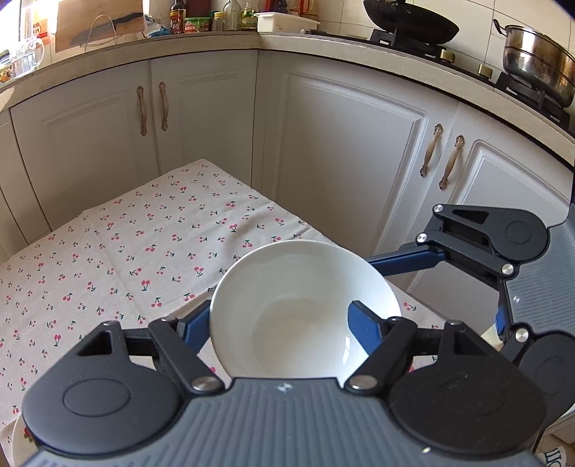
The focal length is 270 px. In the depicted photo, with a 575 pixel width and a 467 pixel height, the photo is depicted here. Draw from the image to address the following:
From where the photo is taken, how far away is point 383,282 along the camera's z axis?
155 millimetres

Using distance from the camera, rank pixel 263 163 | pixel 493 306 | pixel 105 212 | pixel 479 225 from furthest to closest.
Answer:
pixel 263 163, pixel 493 306, pixel 105 212, pixel 479 225

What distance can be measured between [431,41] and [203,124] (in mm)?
757

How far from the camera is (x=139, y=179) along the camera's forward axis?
27.20 inches

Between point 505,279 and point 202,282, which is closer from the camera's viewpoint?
point 505,279

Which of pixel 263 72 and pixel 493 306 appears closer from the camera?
pixel 493 306

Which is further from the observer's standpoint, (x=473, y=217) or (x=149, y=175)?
(x=149, y=175)

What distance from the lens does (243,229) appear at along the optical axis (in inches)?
15.54

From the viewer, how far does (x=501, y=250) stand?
11.5cm

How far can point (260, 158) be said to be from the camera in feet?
3.253

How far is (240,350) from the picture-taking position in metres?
0.135

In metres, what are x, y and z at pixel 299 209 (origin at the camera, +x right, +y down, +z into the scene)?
(0.052, -0.118, 0.980)

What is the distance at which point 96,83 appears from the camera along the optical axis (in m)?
0.434

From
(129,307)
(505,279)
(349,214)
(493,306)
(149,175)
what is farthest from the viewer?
(349,214)

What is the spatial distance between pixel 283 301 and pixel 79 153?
65.9 cm

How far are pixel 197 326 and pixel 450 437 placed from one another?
0.352 ft

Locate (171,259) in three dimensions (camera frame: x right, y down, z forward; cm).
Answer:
(-15.5, 2.4, 34.6)

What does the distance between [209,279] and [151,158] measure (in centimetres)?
54.4

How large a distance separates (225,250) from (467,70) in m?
1.051

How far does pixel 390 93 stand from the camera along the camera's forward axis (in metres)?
0.541

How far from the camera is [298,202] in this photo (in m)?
0.966

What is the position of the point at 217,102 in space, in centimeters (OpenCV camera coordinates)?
(-21.0, -43.4, 74.3)

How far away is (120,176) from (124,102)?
0.208m
